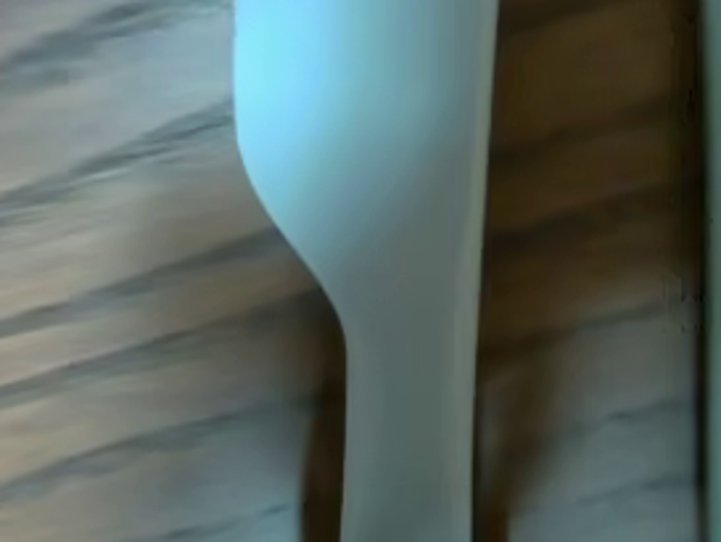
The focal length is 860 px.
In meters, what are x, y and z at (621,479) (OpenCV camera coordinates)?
(0.028, 0.022, 0.090)

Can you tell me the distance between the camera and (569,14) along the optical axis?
0.238 feet

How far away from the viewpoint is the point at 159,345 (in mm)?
88

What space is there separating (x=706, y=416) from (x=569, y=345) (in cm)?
1.7

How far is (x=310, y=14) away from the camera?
7.3 cm

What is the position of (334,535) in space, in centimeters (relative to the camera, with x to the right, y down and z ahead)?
(-0.3, 3.0, 9.6)

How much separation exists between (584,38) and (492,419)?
0.039m

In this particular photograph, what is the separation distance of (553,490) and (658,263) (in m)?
0.028

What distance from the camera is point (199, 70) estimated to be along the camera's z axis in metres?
0.077

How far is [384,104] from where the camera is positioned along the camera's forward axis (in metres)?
0.075

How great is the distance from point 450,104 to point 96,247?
3.7 centimetres

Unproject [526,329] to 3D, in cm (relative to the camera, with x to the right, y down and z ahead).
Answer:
(1.7, 0.6, 8.4)

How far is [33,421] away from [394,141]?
0.165 ft

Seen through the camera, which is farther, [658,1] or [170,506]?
[170,506]

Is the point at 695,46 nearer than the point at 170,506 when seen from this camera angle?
Yes

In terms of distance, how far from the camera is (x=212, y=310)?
86 mm

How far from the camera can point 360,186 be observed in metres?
0.078

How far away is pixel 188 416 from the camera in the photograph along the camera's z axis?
9.1 cm

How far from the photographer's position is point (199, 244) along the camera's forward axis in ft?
0.274
